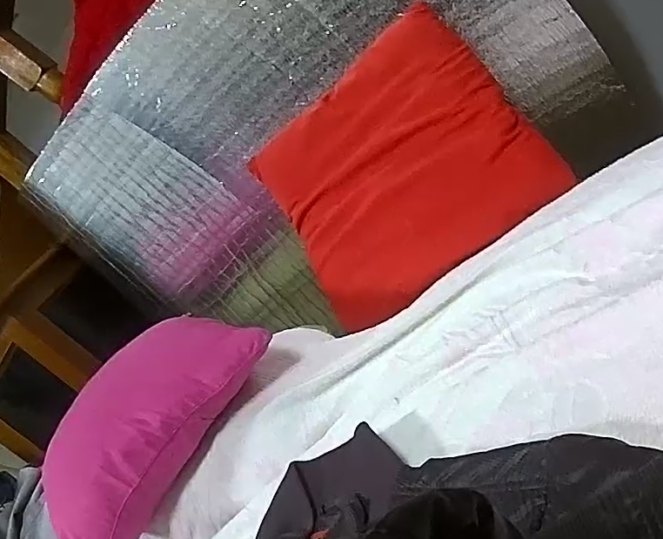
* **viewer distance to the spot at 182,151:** 90.5 centimetres
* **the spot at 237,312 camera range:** 108.7 centimetres
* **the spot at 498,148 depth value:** 64.9 centimetres
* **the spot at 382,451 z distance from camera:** 41.9 centimetres
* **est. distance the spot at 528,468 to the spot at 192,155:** 78.3 centimetres
